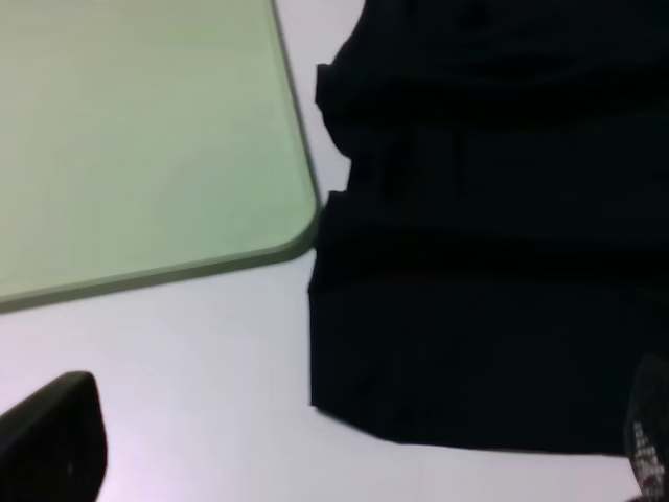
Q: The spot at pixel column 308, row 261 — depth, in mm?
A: Looking through the camera, the spot at pixel column 308, row 261 is about 406 mm away.
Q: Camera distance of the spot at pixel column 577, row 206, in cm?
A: The camera is separated from the spot at pixel column 577, row 206 by 41.0 cm.
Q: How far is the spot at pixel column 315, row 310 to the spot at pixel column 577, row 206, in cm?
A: Straight-line distance, the spot at pixel column 315, row 310 to the spot at pixel column 577, row 206: 18.1 cm.
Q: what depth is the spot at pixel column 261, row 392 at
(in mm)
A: In camera coordinates, the spot at pixel column 261, row 392 has a depth of 364 mm.
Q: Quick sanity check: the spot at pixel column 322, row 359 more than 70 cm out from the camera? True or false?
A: False
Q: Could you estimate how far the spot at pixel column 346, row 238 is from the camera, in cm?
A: The range from the camera to the spot at pixel column 346, row 238 is 39.0 cm.
